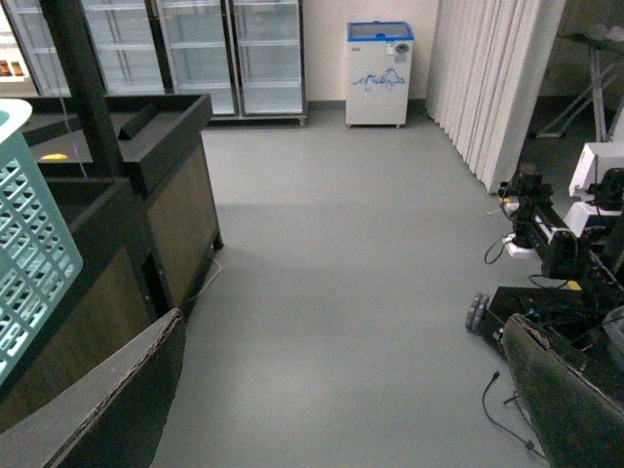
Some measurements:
- Do I correct left or right to get aligned with the basket at pixel <40, 257>?
- Left
- Ignoring left-right and up-down, how far ahead of the fingers along the approach axis is the basket at pixel <40, 257>? Roughly is fine.
- 0.22 metres
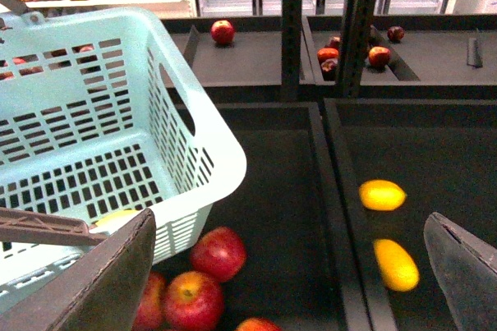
- Do I correct left or right to get aligned with the handle at pixel <20, 227>?
- Left
- Ignoring left-right and up-down, how far ahead of the fingers along the approach axis is the handle at pixel <20, 227>? Roughly is fine.
- 0.05 metres
